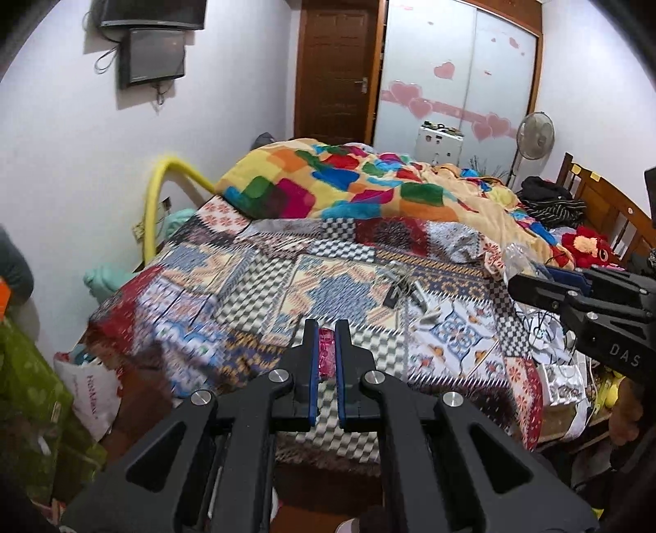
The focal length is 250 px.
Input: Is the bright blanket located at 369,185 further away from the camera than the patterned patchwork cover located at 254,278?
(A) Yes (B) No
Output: A
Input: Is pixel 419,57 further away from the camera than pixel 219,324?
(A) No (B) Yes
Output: B
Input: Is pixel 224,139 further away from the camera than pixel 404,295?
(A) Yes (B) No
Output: A
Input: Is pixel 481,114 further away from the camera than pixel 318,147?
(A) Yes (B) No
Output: A
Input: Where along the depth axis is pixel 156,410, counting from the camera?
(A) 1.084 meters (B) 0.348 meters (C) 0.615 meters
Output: C
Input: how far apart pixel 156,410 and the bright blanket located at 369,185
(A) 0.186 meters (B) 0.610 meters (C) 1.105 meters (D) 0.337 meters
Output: C
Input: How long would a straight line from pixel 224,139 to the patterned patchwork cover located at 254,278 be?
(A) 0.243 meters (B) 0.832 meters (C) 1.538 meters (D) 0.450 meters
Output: C
